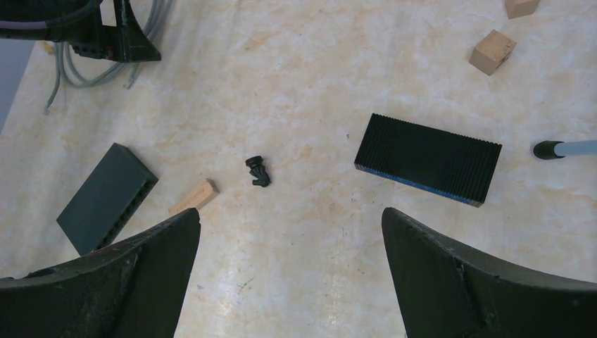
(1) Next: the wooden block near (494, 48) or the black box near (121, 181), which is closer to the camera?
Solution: The closer one is the wooden block.
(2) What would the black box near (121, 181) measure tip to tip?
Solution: 16.4 cm, roughly.
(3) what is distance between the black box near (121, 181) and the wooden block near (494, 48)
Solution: Somewhere around 52.7 cm.
